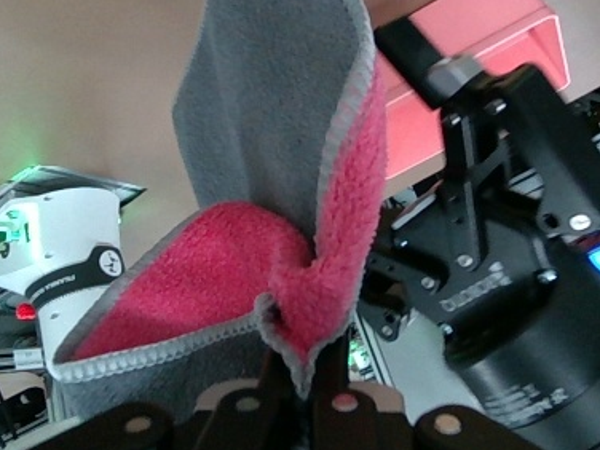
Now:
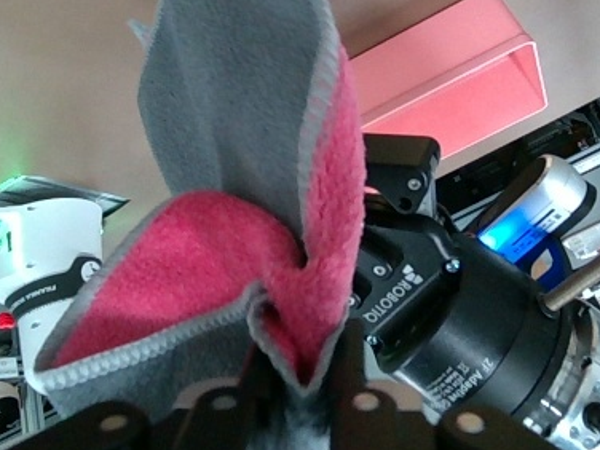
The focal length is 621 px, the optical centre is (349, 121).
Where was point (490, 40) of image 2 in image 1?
[510, 15]
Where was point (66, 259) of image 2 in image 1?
[84, 249]
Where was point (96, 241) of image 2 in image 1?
[114, 231]
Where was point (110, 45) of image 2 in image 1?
[121, 29]
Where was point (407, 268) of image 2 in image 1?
moved
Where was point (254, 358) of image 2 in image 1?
on the gripper
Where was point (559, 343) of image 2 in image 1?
moved
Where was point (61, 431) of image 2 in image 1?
on the gripper
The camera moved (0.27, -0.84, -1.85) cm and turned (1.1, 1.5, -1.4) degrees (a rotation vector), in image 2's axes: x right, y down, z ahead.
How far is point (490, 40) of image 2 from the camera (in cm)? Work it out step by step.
Match in image 1: (510, 15)
Lens distortion: small
Without the rotation = (510, 15) rotated by (-1.1, -1.5, 1.4) degrees = (495, 32)
Disparity in y = 32 - 40 = -8 px, too small to triangulate
Depth ≈ 76.4 cm
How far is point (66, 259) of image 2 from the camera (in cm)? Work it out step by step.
Match in image 1: (84, 249)
Lens distortion: small
Without the rotation = (84, 249) rotated by (-1.1, -1.5, 1.4) degrees = (60, 256)
Disparity in x = 60 - 66 = -6 px, too small to triangulate
Depth ≈ 78.2 cm
